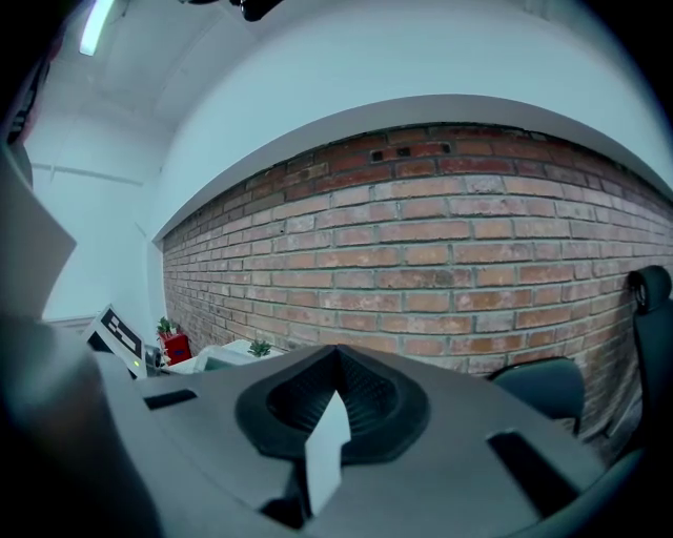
Tell me how far into the scene the spot at pixel (357, 366) sits, measured from the camera.
=> Around 8.2 cm.
how far away is the spot at pixel (433, 214) from the camera in this shot
=> Estimated at 34.0 cm.
Give me the range from the camera to the spot at pixel (315, 284).
=> About 46.4 cm.
